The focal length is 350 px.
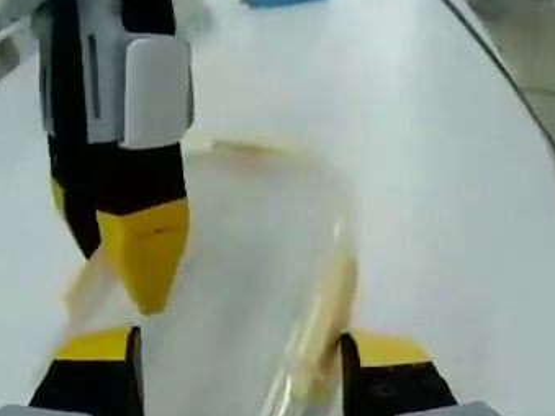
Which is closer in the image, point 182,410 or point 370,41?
point 182,410

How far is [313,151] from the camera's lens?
286 mm

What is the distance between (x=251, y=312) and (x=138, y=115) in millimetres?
148

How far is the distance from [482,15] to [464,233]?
3.039 meters

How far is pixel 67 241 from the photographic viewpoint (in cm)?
25.9

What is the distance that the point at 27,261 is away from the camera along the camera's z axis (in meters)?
0.249

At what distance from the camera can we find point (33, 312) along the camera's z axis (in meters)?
0.214

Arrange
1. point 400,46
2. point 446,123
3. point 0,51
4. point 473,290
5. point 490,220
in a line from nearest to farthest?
point 473,290, point 490,220, point 446,123, point 400,46, point 0,51

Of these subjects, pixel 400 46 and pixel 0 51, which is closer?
pixel 400 46

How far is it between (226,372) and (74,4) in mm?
192

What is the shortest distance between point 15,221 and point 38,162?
102 millimetres

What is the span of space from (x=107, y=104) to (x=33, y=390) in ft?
0.709

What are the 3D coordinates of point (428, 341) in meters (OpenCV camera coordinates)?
(0.085, 0.075, 0.171)

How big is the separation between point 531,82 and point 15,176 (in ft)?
7.740

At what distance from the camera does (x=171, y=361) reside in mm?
185

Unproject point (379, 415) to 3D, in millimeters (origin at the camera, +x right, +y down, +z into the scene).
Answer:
(27, 53, 74)

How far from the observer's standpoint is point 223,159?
0.981 ft

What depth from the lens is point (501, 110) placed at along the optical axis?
28.0cm

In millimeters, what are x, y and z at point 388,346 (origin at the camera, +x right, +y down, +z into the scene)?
(37, 46, 104)

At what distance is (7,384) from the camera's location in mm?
171

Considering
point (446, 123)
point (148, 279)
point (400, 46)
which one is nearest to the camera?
point (148, 279)

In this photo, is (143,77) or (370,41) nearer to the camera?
(143,77)

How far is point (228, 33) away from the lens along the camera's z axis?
0.511 metres
